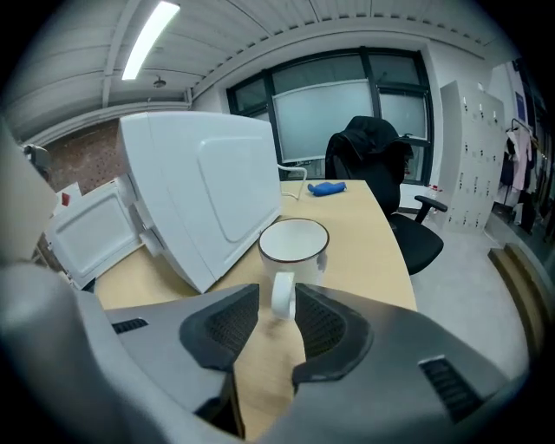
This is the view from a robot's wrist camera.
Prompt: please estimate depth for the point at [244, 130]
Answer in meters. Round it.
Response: Approx. 0.22 m.

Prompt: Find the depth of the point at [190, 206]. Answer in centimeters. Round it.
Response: Approx. 15 cm.

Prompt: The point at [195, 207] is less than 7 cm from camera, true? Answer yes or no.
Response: No.

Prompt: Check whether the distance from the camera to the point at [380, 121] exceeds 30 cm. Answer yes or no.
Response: Yes.

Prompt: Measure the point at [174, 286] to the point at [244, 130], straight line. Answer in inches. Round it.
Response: Approx. 13 in.

